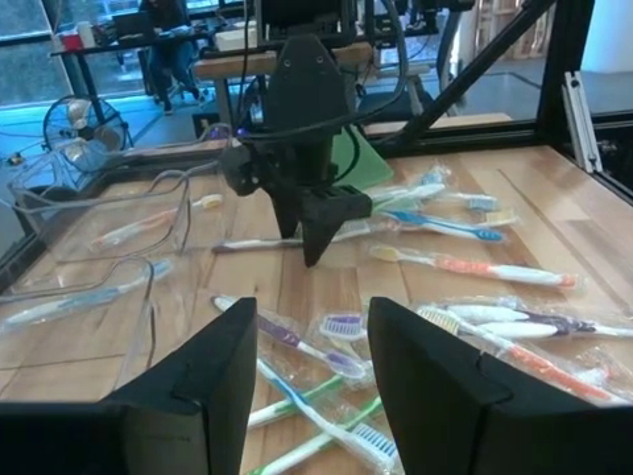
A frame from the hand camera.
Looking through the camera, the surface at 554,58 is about 63 cm away.
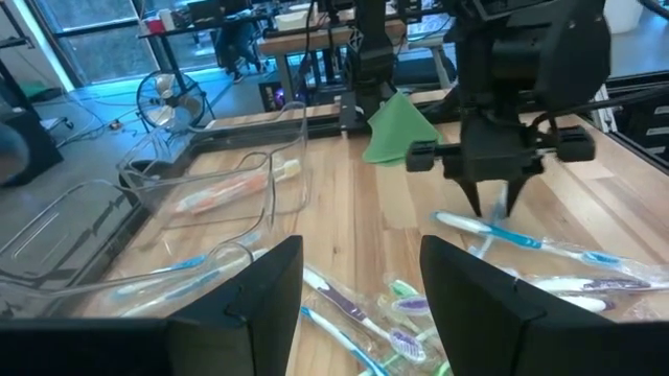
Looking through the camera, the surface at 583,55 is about 25 cm away.
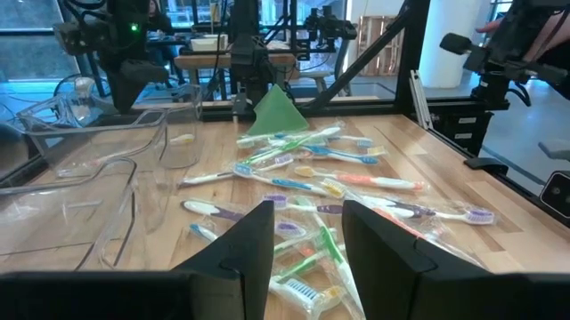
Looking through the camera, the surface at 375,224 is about 8 cm away.
